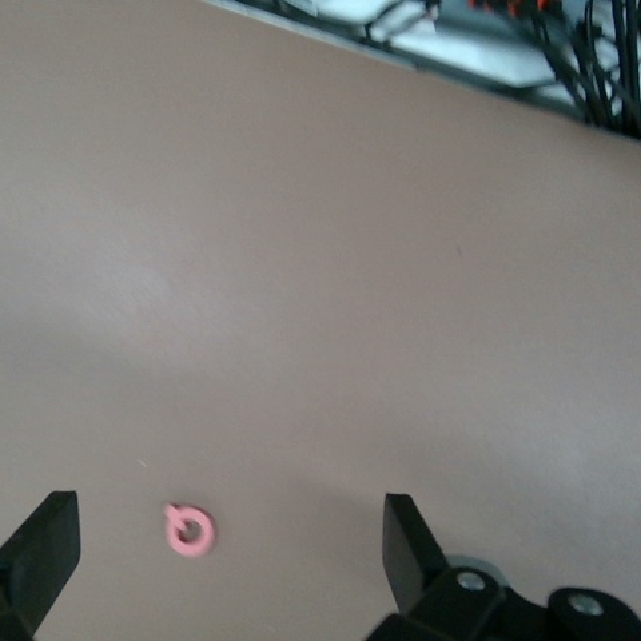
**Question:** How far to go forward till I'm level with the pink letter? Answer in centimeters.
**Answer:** Roughly 19.9 centimetres

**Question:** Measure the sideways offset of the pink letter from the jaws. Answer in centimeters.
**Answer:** 4.3 centimetres left

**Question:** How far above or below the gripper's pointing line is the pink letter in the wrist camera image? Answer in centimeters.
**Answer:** 10.3 centimetres down

